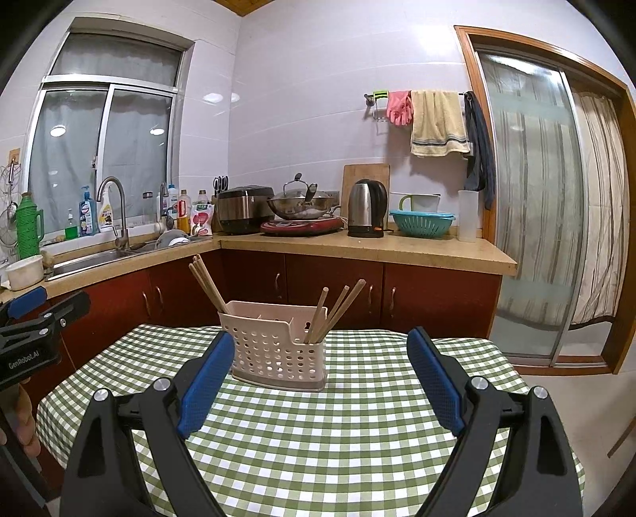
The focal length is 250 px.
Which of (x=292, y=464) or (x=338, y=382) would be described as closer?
(x=292, y=464)

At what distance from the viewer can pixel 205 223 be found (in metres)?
1.223

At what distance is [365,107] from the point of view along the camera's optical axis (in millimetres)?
1127

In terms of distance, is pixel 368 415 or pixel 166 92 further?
pixel 166 92

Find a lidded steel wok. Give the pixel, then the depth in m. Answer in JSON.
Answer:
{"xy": [298, 203], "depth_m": 1.014}

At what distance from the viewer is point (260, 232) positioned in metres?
1.188

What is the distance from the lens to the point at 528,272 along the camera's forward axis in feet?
3.622

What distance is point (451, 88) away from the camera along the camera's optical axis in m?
0.874

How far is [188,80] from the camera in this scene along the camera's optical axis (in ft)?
3.774

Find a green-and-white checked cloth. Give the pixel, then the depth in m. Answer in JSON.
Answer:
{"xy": [357, 417], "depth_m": 0.336}

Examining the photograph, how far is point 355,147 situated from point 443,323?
3.318ft

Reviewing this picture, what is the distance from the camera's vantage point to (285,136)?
1386 mm

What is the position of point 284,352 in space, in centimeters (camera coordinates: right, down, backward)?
(-5.9, 13.9, -38.3)

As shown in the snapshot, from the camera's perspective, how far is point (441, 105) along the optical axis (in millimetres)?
871

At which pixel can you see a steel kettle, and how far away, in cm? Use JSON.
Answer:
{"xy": [366, 212], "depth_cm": 92.2}

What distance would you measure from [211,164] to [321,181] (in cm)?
84.8

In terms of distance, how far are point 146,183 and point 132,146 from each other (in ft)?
0.943

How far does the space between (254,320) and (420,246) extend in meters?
0.597

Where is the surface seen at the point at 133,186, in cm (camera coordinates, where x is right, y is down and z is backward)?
(-120.4, -52.9, -117.1)

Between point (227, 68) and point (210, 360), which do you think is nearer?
point (210, 360)

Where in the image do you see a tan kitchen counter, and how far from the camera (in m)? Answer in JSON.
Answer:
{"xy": [357, 248], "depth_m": 0.741}
